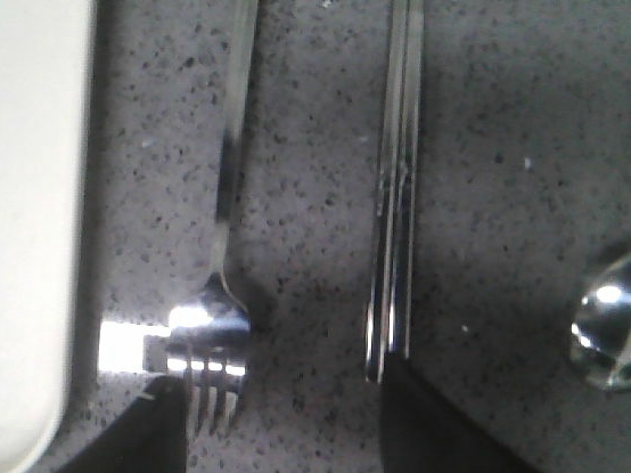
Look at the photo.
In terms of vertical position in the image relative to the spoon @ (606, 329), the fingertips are further down.
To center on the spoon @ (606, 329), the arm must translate right.
